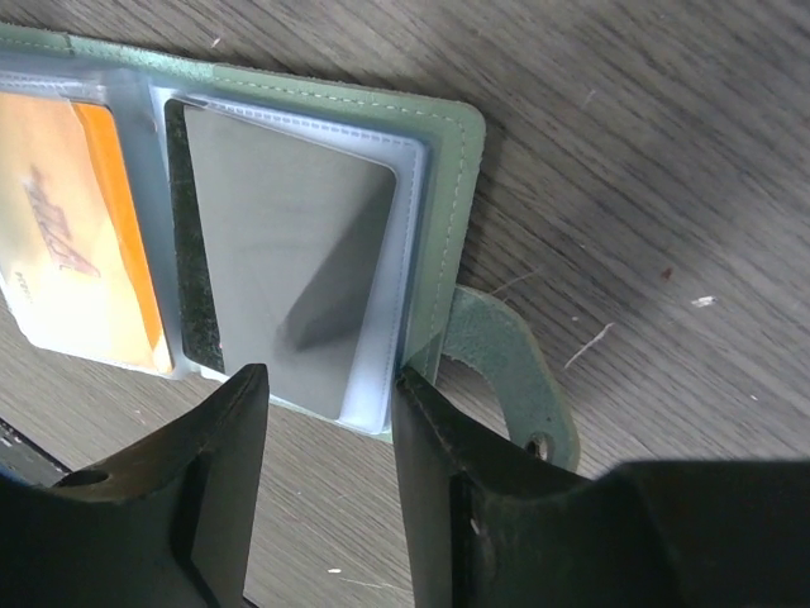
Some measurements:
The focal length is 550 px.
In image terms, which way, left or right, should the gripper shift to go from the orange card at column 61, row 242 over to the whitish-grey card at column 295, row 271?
right
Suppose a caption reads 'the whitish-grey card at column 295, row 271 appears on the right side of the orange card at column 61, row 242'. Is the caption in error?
no
